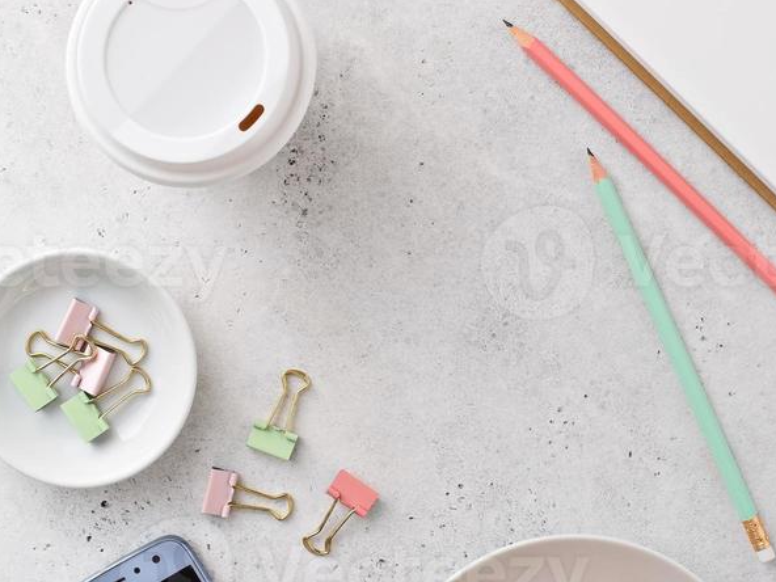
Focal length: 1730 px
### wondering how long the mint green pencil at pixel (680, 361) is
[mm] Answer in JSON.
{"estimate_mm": 188}

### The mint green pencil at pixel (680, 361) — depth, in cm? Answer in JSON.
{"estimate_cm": 72.6}

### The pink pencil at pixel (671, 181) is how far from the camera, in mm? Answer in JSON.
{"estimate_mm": 725}

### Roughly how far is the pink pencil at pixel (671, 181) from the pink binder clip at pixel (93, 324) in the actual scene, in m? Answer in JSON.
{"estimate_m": 0.251}

